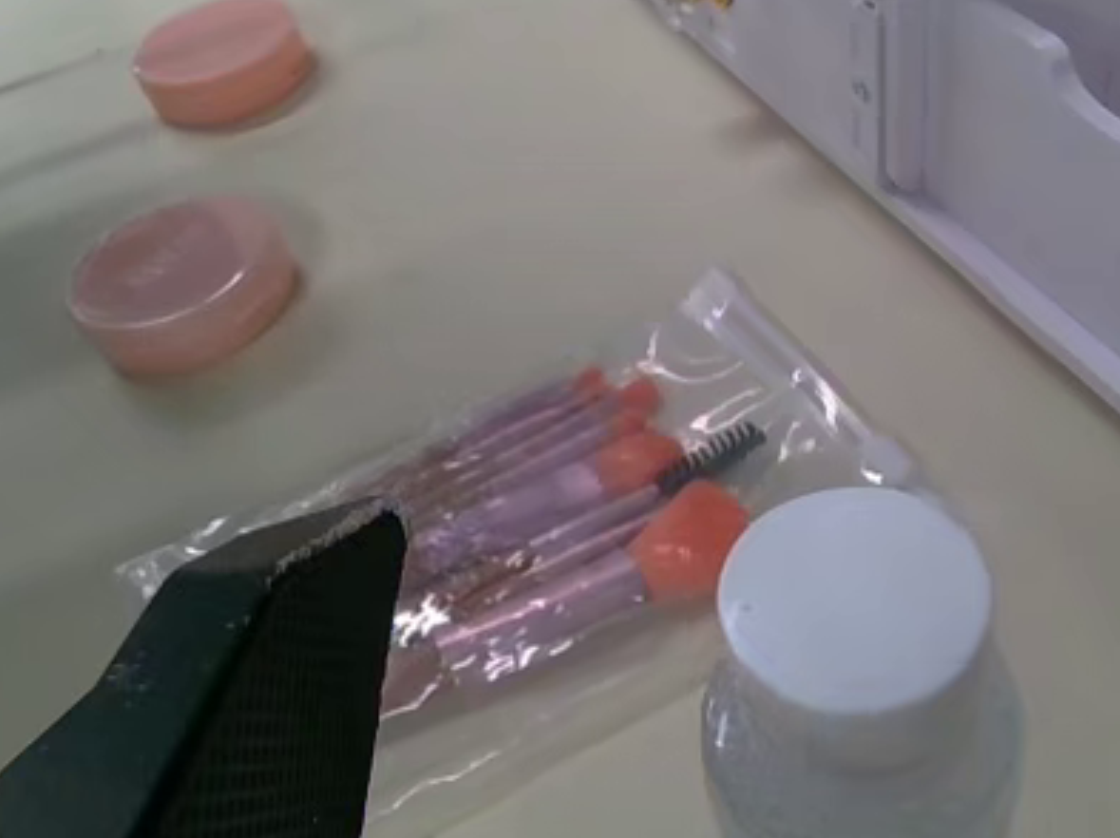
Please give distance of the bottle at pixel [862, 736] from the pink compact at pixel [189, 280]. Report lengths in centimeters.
~24.0 cm
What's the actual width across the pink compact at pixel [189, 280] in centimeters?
~5.2 cm
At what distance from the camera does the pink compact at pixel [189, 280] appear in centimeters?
~27.6 cm
